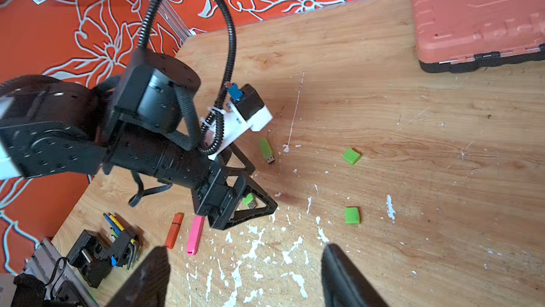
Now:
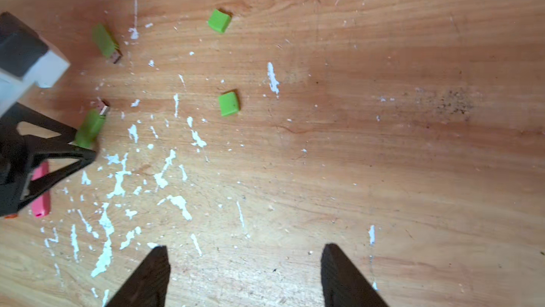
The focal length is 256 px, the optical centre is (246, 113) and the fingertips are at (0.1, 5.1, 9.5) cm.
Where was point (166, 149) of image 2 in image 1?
[295, 234]
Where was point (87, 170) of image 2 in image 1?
[231, 232]
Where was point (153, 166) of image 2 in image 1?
[282, 245]
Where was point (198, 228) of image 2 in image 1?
out of view
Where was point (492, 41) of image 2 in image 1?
out of view
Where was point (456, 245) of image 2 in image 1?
out of view
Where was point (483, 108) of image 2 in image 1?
out of view
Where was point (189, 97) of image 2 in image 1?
[319, 202]
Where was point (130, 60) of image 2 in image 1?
[280, 165]
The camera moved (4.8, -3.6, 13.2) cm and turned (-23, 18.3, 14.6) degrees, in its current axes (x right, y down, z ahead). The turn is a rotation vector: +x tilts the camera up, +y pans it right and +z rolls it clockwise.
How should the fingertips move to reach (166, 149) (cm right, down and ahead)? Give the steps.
Match in image 1: (295, 234)
Lens distortion: small
With the camera's turn undone = (295, 234) rotated by (23, -18.3, -14.6) degrees = (225, 118)
Parallax in x = 225 − 166 = 59 px
Pixels from centre = 225 − 246 = -21 px
Depth = (focal length × move right − pixels from centre × move ahead) / parallax = (256 × 4.8 − (-21) × 13.2) / 59 = (1228.8 − (-277.2)) / 59 = 1506 / 59 = 25.5 cm
Right of the camera ≈ -8.0 cm
Down from the camera ≈ 3.3 cm
Offset = (right, down, depth) − fingertips = (-8.0, 3.3, 25.5) − (0.1, 5.1, 9.5) = (-8.1, -1.8, 16.0) cm
If I closed now, would that point be between the fingertips? no
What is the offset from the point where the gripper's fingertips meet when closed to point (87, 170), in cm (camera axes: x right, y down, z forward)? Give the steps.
Match in image 1: (231, 232)
Lens distortion: small
With the camera's turn undone = (231, 232) rotated by (23, -18.3, -14.6) degrees = (167, 135)
Parallax in x = 167 − 87 = 80 px
Pixels from centre = 167 − 246 = -79 px
Depth = (focal length × move right − pixels from centre × move ahead) / parallax = (256 × 4.8 − (-79) × 13.2) / 80 = (1228.8 − (-1042.8)) / 80 = 2271.6 / 80 = 28.4 cm
Right of the camera ≈ -17.7 cm
Down from the camera ≈ 5.9 cm
Offset = (right, down, depth) − fingertips = (-17.7, 5.9, 28.4) − (0.1, 5.1, 9.5) = (-17.8, 0.8, 18.9) cm
If I closed now, would that point be between the fingertips? no
